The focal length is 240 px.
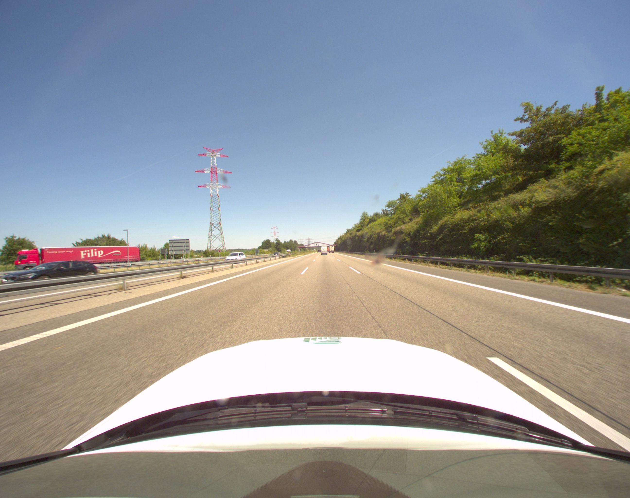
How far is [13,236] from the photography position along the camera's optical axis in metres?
52.7

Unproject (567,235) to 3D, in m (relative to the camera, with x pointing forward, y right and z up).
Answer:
(12.33, 12.98, 0.63)

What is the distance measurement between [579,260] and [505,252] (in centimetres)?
545

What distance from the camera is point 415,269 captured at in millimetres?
17246

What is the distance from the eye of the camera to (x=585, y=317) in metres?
5.04

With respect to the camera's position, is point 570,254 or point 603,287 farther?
point 570,254

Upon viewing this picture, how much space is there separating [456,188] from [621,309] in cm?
2501

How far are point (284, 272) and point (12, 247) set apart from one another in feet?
239

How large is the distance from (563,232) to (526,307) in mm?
10408

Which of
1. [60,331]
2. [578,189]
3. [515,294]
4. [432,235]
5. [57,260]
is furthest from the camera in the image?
[57,260]

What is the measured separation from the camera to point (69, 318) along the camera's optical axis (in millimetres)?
5442

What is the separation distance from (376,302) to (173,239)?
51204 millimetres

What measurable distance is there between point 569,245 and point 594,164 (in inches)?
169

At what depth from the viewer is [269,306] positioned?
21.4 feet

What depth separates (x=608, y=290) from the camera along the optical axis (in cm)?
778

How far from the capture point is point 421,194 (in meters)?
42.7

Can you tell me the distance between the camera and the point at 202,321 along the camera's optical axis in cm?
517

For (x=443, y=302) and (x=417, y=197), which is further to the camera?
(x=417, y=197)

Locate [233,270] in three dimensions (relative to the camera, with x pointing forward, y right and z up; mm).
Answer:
(18959, -6904, -1816)

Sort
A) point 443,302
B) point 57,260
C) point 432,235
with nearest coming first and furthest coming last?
point 443,302 < point 432,235 < point 57,260

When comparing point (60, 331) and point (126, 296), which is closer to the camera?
point (60, 331)

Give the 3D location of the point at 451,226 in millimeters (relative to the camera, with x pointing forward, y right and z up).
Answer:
(22891, 12858, 1972)

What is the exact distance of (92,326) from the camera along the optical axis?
4.83m
